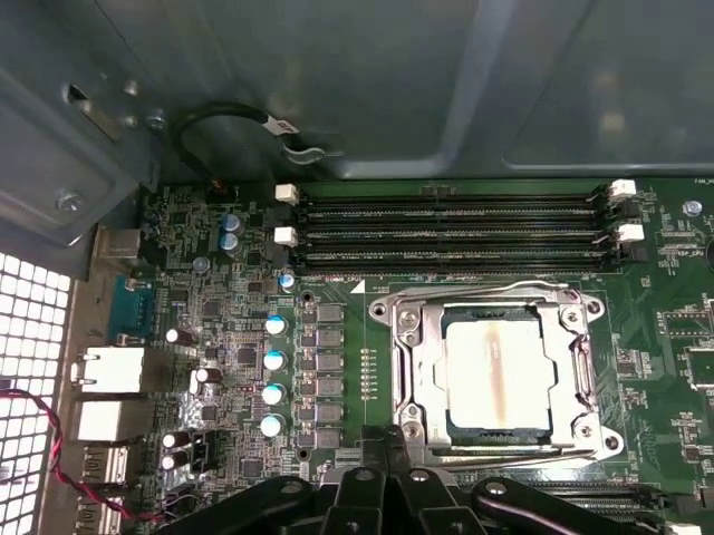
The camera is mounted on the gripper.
From the viewpoint of this shot, is the point at [60, 57] under 270 millimetres away? Answer yes or no. yes
Which of these is closer to the viewer: the point at [104, 119] or the point at [417, 408]? The point at [104, 119] is closest.
Who's farther from the camera here, the point at [132, 145] or the cpu cover located at [586, 369]? The more distant is the cpu cover located at [586, 369].
Which one is closer to the lens, the point at [505, 260] or the point at [199, 68], in this image? It looks like the point at [199, 68] is nearer.
How far does the point at [64, 270] lie from the point of view of this shot? Roughly is fine. Estimated at 160 millimetres.
What is the direct line distance between the cpu cover located at [586, 369] and the point at [417, 408]? Roughly is fine. Roughly 72 millimetres in a straight line.
